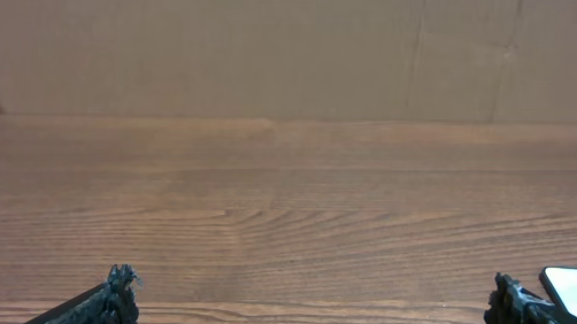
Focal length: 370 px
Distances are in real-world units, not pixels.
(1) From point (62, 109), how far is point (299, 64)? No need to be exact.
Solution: Approx. 0.40 m.
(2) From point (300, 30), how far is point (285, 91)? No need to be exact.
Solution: Approx. 0.10 m.
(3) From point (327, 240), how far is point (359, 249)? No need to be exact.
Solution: Approx. 0.03 m.
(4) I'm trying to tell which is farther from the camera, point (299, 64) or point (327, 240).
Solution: Point (299, 64).
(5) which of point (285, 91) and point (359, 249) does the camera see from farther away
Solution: Point (285, 91).
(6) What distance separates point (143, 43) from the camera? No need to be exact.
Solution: Approx. 0.58 m.
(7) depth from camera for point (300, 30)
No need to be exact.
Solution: Approx. 0.56 m.
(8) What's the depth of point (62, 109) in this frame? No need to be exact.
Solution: Approx. 0.64 m.
